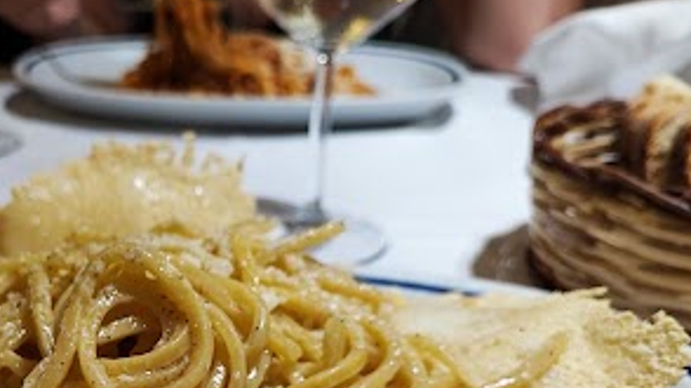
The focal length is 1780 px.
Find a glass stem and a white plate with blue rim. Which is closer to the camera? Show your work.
Glass stem: at (320, 123), depth ≈ 86.5 cm
White plate with blue rim: at (116, 57), depth ≈ 113.6 cm
Comparison: 86.5 < 113.6
Answer: glass stem
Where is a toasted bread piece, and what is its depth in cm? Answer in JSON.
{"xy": [659, 128], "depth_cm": 68.6}
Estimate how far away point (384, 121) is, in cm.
101.3
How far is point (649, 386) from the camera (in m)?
0.550
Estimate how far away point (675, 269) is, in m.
0.651
